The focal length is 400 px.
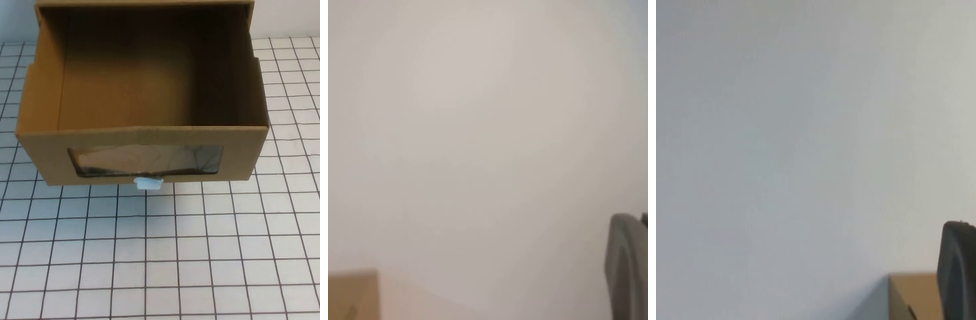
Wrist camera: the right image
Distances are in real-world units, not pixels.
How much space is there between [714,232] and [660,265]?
0.07 meters

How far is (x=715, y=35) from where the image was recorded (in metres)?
0.44

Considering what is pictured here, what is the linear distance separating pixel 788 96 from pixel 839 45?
0.08m

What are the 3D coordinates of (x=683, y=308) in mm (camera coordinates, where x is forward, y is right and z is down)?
(461, -151, 169)

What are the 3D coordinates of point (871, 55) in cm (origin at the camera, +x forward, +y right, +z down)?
(44.5, 6.0, -11.4)

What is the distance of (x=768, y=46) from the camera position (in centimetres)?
44.1

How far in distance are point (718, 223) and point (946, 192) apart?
0.854 ft

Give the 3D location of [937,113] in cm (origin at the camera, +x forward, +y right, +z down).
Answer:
(45.3, 13.6, -5.2)

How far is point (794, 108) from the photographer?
0.45 m

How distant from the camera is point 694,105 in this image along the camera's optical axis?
442mm

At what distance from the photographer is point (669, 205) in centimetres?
45.0

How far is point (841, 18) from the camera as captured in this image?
441 mm

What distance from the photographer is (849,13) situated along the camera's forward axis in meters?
0.44

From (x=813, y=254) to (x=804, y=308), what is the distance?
0.211 ft

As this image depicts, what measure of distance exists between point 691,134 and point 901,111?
0.23 m

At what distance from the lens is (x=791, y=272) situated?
464 millimetres

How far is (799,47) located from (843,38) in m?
0.05

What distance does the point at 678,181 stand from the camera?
0.45 m
